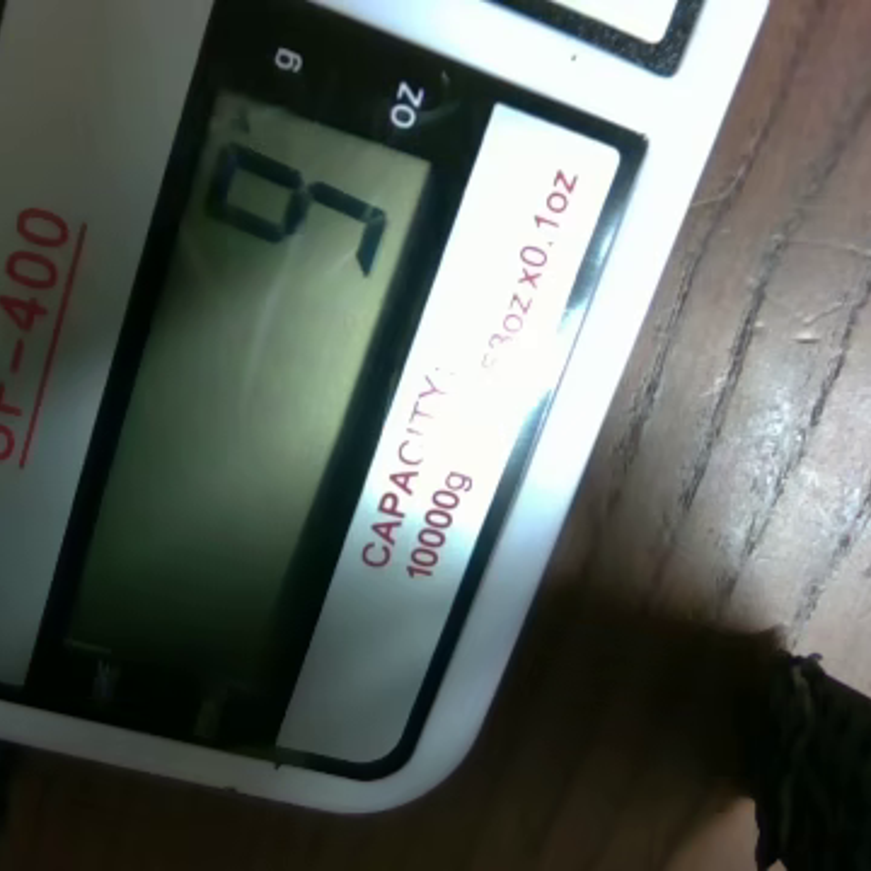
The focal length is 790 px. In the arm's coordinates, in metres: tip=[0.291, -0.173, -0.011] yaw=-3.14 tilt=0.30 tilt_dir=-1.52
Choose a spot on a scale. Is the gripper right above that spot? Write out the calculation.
Scale: at (131, 298)
Where the gripper would land: (378, 715)
Offset right in the image ≈ -0.022 m
Offset up in the image ≈ 0.049 m
Image right, in the arm's axes = (cos(yaw), sin(yaw)) = (cos(-3.14), sin(-3.14)) = (-1.000, -0.002)
Image up, in the arm's axes = (-sin(yaw), cos(yaw)) = (0.002, -1.000)
Move = offset right × image right + offset up × image up = -0.022 × (-1.000, -0.002) + 0.049 × (0.002, -1.000) = (0.022, -0.049) m
Goal = tip + move = (0.291, -0.173) + (0.022, -0.049) = (0.313, -0.222) m
Length of the move = √(0.022² + (-0.049)²) = 0.054 m
Lined up (within 0.02 m)? 0.054 ≥ 0.02, so no
